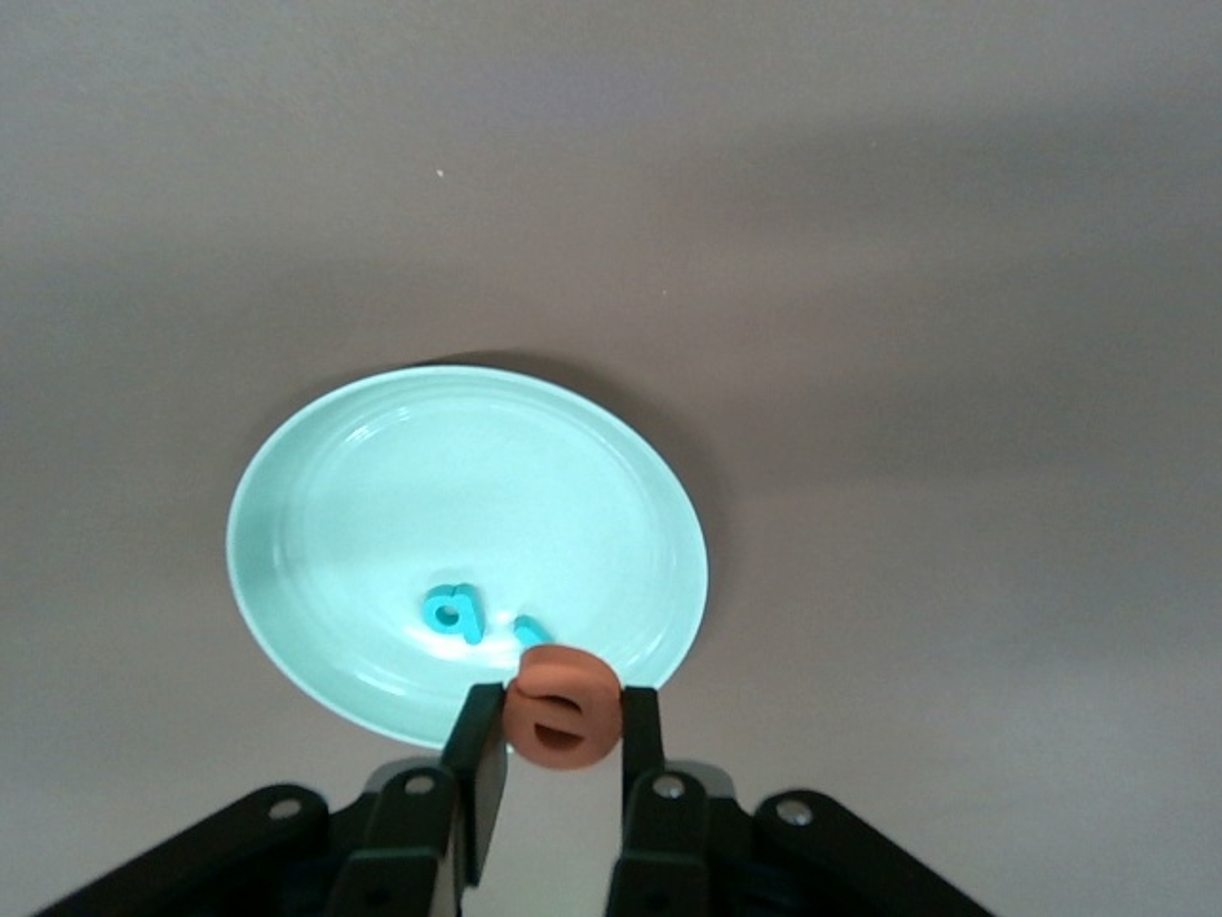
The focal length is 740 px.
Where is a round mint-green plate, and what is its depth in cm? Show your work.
Position in the image: (422, 478)
Edge pixels: (240, 607), (680, 486)
Size in the image = sqrt((680 - 240)**2 + (607 - 486)**2) = 456 px
Actual size ~ 19.4 cm
Depth = focal length * actual size / size in the image = 740 * 19.4 / 456 = 31.5 cm
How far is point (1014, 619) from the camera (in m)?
0.351
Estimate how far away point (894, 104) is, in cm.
24.5
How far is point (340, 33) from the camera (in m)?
0.234
